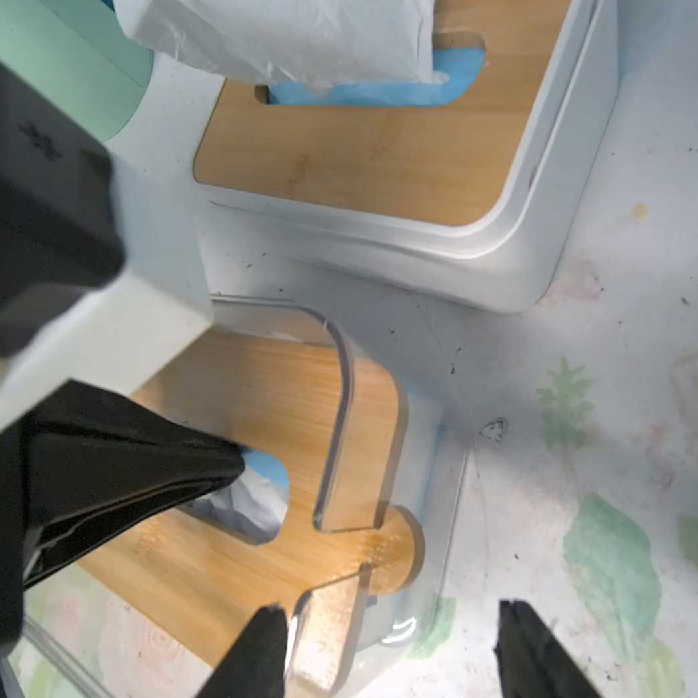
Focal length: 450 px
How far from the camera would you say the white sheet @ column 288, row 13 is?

Roughly 15.7 centimetres

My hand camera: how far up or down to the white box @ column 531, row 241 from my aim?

Up by 5.1 centimetres

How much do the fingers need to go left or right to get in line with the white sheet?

Left by 3.4 centimetres

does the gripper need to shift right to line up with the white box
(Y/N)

Y

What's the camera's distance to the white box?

Roughly 16.8 centimetres

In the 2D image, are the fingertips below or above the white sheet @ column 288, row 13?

Below

